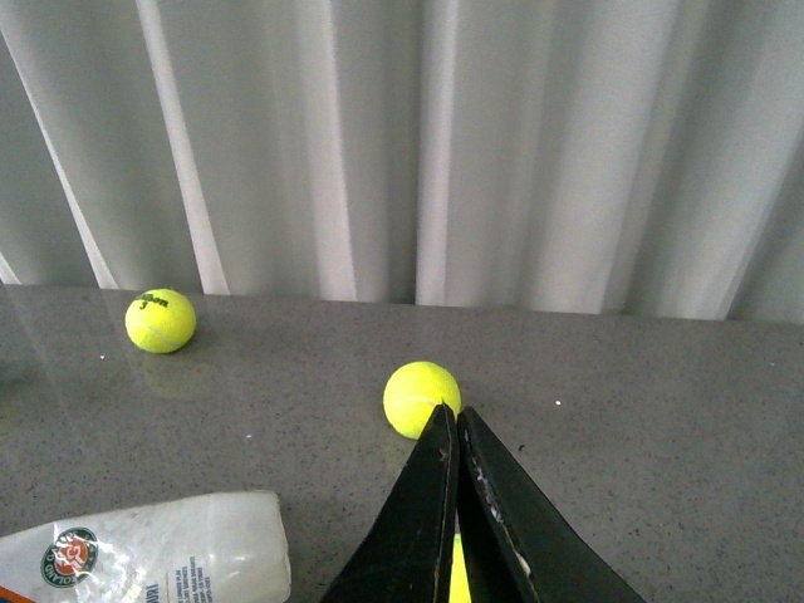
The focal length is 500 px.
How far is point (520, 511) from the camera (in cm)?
7.0
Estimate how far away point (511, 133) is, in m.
0.534
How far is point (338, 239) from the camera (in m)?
0.589
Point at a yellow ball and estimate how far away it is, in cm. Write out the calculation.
Position in the image: (160, 319)
Endpoints: (160, 289), (160, 352)
Size in pixels = 352 - 289 = 63 px
Actual size: about 6.6 cm
Distance from the camera = focal length * actual size / size in pixels = 500 * 6.6 / 63 = 52.4 cm
